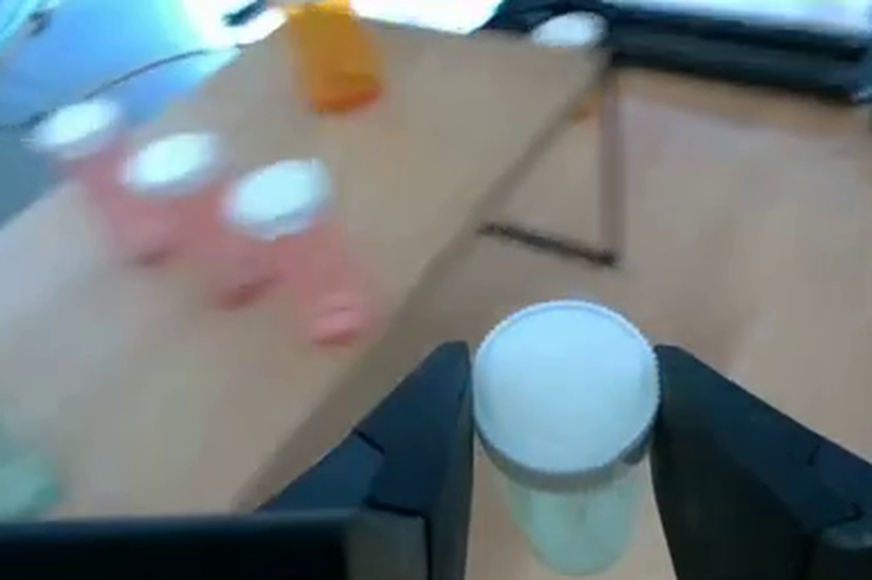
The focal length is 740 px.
Does the white cap @ (278,199) have a width smaller than 2.1 centimeters?
No
relative to the white cap @ (278,199), is the orange bottle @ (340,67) down or up in the photo
up
Does sliding the white cap @ (278,199) across to the orange bottle bring it closer to the camera or take it farther from the camera?
farther
Toward which side of the image, left or right, must the white cap @ (278,199) move to be horizontally centred?
right
